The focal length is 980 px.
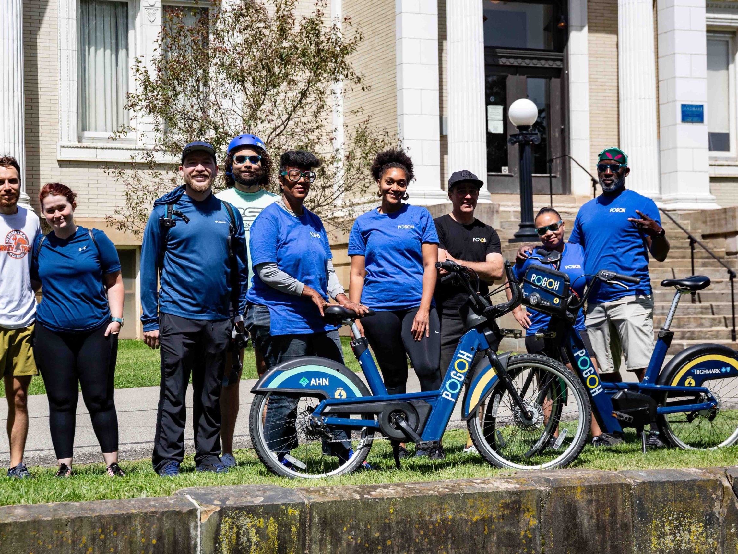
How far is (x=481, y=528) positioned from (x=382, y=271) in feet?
7.33

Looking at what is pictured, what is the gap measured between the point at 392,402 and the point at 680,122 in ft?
50.7

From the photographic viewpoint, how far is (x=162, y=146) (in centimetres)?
1747

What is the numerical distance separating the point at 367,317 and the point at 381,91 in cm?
1274

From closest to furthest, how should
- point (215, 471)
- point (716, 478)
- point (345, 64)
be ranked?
1. point (716, 478)
2. point (215, 471)
3. point (345, 64)

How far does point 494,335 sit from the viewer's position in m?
5.82

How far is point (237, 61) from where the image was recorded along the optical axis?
15.4 m

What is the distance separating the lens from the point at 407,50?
17589mm

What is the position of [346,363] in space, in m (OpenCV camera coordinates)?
(-0.27, 1.06, 11.95)

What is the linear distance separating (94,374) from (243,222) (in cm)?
131

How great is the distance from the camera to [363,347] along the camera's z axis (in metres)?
5.76

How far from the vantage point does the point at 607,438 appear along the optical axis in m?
6.71

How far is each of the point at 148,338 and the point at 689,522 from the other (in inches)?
124

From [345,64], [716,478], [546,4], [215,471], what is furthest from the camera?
[546,4]

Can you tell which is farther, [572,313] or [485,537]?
[572,313]

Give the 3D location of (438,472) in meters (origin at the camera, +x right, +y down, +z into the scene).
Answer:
(0.40, 1.12, 5.59)

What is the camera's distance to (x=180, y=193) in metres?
5.89

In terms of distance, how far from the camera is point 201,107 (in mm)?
15489

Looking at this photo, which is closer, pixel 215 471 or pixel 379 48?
pixel 215 471

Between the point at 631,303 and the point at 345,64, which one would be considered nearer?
the point at 631,303

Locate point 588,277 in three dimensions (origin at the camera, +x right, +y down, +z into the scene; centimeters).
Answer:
(154, 0, 687)

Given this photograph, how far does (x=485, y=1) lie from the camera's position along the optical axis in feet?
66.4

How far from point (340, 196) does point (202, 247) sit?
1234cm
